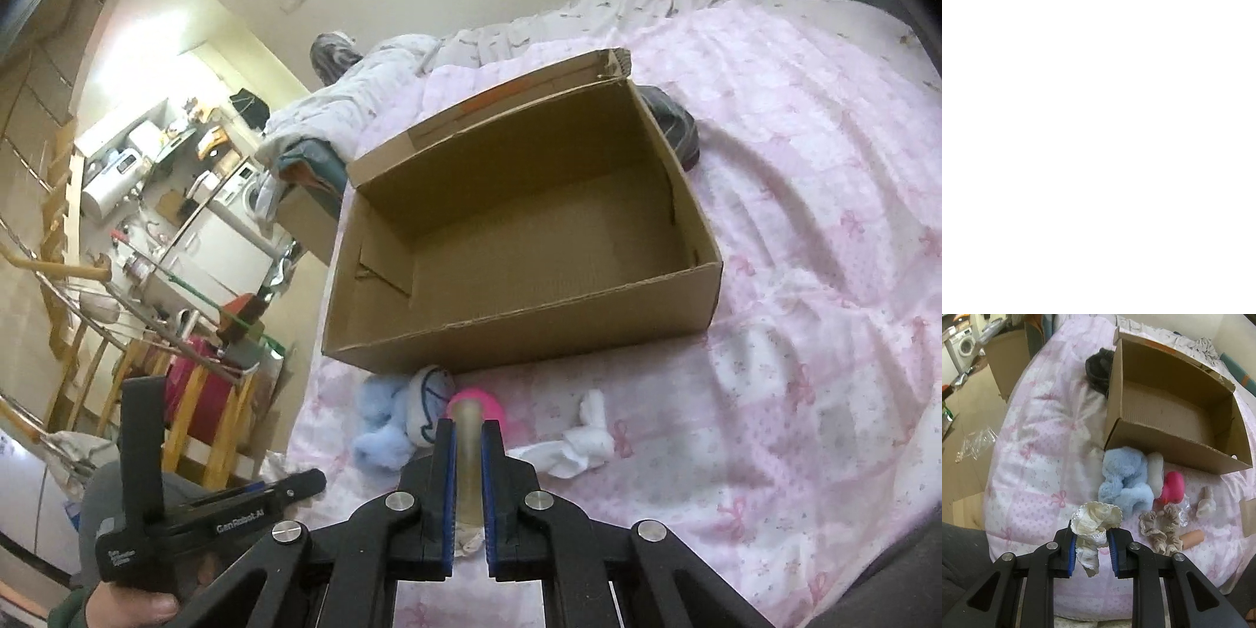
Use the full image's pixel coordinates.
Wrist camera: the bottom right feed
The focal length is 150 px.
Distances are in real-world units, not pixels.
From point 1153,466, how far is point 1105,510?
0.11 metres

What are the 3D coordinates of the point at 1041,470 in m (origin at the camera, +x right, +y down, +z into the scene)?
(-0.080, -0.001, 0.197)

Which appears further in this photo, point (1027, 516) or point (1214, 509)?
point (1214, 509)

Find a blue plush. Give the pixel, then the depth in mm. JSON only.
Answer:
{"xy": [1125, 483], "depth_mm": 176}

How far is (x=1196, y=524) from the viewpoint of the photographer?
0.20 m

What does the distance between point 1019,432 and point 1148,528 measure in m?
0.26

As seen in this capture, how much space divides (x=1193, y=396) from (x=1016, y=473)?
39.6 cm

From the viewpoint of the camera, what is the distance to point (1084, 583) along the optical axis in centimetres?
13.1

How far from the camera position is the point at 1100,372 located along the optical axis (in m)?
0.28

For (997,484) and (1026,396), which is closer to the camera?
(997,484)

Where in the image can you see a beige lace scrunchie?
(1161, 532)

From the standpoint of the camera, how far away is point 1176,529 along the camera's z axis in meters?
0.17

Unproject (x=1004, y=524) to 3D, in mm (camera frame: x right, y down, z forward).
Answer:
(-119, 67, 150)

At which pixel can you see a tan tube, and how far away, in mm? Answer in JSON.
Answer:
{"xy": [1192, 539], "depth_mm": 174}

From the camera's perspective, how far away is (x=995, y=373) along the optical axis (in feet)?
1.94

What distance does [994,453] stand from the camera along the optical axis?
22.6 cm

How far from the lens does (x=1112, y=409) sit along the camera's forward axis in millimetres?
187

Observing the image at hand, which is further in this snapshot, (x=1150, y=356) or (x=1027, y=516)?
(x=1150, y=356)

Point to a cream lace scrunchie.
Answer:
[1096, 524]

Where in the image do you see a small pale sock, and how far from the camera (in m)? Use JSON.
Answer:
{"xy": [1206, 505], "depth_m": 0.182}

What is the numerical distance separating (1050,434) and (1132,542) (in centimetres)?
18.7

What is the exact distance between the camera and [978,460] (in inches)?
27.35

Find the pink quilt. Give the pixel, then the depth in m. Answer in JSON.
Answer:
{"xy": [1037, 459], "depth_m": 0.203}
